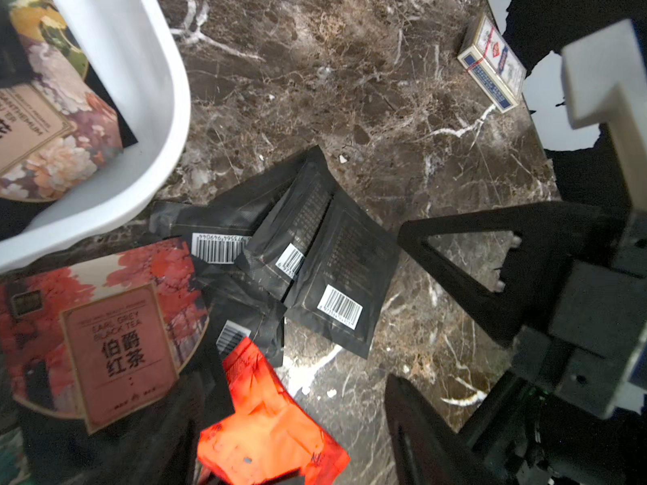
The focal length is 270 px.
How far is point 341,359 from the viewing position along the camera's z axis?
0.626 feet

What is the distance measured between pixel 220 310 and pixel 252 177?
80 millimetres

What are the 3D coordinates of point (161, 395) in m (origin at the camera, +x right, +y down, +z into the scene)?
(-0.076, 0.066, 0.122)

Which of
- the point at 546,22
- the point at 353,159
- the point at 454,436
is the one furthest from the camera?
the point at 546,22

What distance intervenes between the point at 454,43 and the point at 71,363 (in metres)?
0.42

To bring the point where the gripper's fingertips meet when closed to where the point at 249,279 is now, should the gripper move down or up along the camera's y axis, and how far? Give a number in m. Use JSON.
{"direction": "up", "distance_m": 0.028}

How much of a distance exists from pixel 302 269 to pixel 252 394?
0.237 feet

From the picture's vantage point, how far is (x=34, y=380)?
0.10m

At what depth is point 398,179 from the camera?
0.24 m

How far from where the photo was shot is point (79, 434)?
0.11 m

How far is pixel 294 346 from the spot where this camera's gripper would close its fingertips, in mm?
81

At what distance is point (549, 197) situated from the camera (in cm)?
37.1

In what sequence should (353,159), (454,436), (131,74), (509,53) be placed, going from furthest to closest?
(509,53), (353,159), (131,74), (454,436)

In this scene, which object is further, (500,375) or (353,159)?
(500,375)

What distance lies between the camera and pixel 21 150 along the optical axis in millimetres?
109

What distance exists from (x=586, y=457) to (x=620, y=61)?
0.25 metres

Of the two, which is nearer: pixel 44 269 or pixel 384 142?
pixel 44 269

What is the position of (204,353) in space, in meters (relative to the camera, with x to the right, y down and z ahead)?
(-0.061, 0.053, 0.136)

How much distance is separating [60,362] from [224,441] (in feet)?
0.27

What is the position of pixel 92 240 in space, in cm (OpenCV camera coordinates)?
(-11.6, -0.1, 12.7)

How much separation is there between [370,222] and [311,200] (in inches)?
2.13

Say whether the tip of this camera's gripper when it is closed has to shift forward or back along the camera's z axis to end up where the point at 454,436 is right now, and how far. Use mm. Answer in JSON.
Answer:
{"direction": "back", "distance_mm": 25}

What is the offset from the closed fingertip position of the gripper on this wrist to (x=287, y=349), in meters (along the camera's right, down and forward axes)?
(-0.015, 0.015, 0.077)

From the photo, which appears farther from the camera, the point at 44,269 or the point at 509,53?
the point at 509,53

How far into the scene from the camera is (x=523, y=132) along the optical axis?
0.36 metres

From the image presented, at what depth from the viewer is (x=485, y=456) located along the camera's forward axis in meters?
0.23

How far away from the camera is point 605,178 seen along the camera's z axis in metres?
0.42
